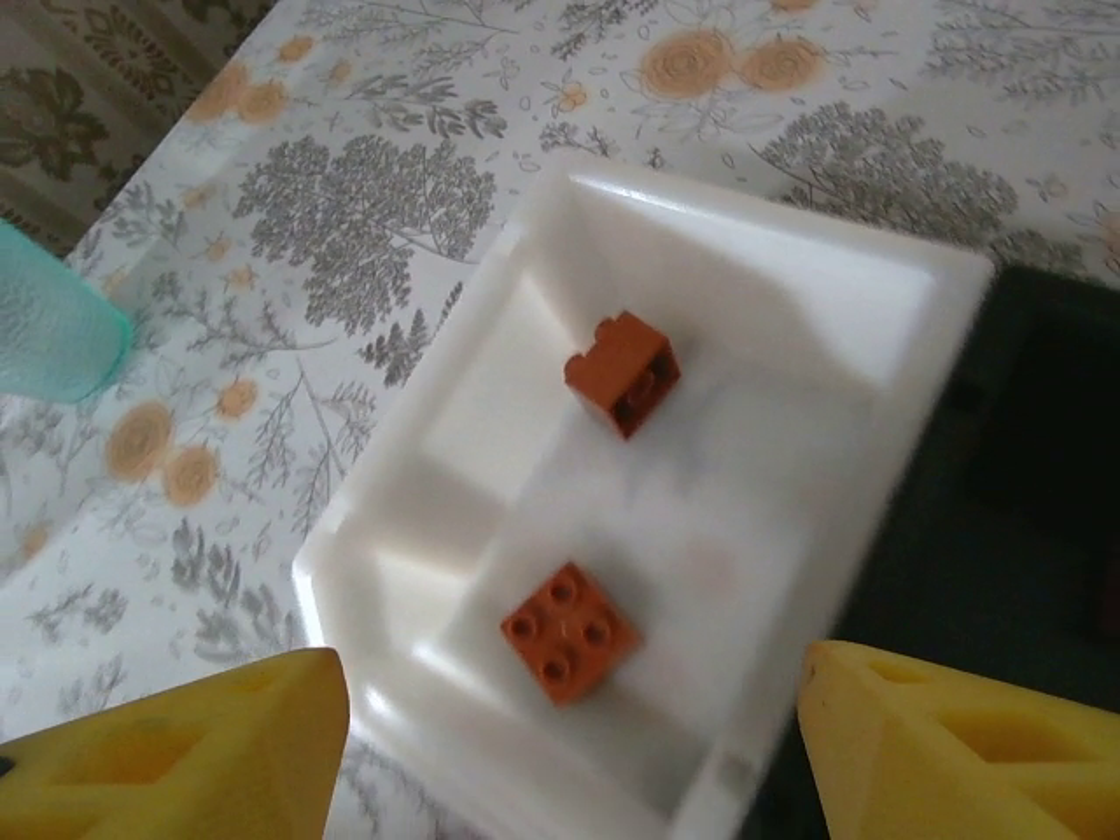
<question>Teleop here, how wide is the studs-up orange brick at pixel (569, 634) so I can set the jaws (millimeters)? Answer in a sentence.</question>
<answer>The studs-up orange brick at pixel (569, 634) measures 32 millimeters across.</answer>
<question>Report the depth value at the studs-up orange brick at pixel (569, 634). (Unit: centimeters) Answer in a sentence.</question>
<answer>The distance between the lens and the studs-up orange brick at pixel (569, 634) is 21 centimeters.</answer>
